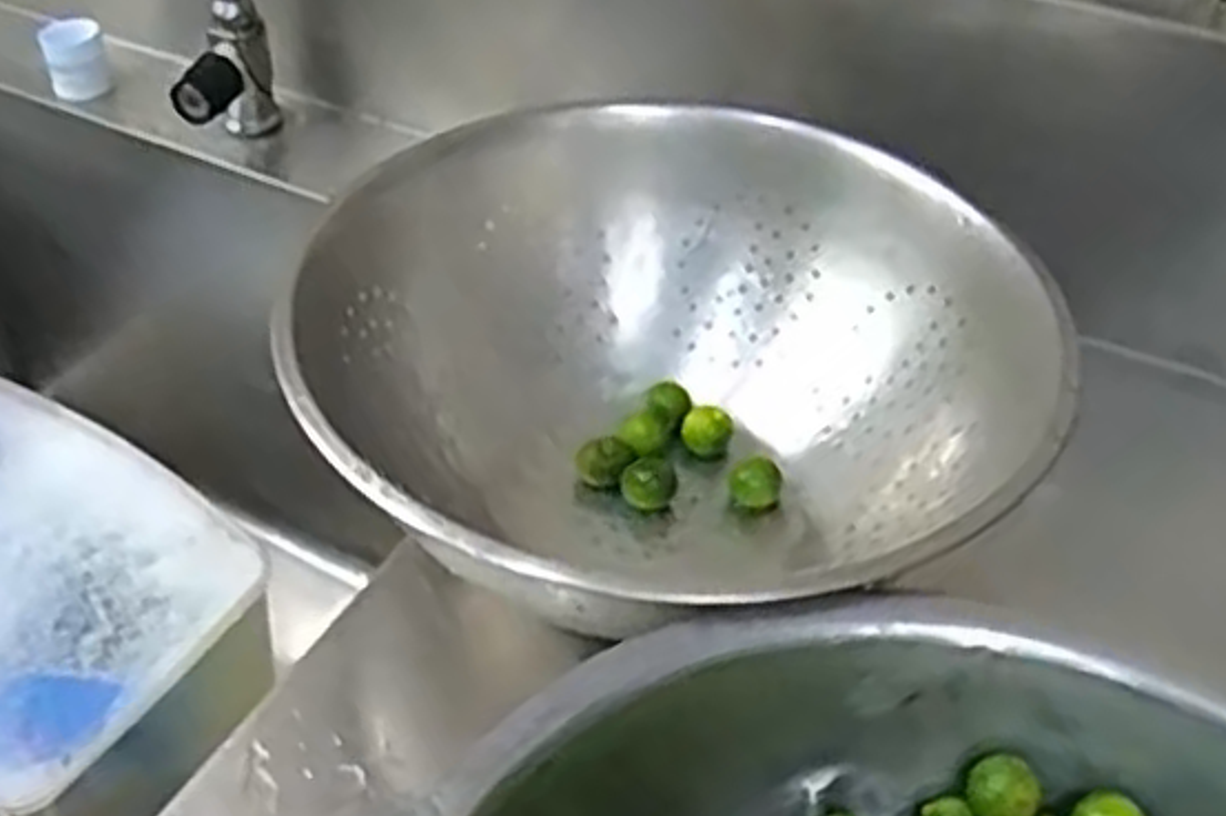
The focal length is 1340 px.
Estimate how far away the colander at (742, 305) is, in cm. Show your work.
Edges: (273, 370), (1081, 370)
Actual size ~ 37.0 cm
Apparent size = 1081 - 273 = 808 px
Distance = focal length * actual size / apparent size = 1340 * 37.0 / 808 = 61.4 cm
